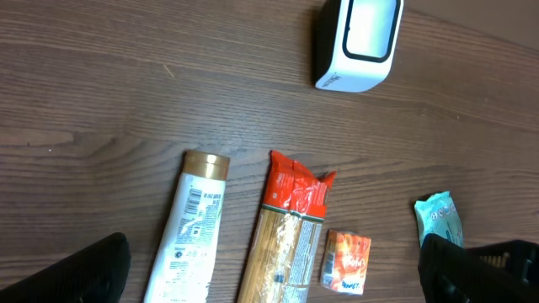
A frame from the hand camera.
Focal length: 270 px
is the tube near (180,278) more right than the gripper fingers no
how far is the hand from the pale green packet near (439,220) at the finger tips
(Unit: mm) about 450 mm
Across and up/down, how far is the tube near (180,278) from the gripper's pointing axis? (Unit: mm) 94 mm to the left; 172 mm down
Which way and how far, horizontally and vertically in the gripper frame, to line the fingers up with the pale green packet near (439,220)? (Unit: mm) 275 mm to the right; 221 mm down
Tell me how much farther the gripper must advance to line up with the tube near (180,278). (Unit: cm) about 12.7 cm
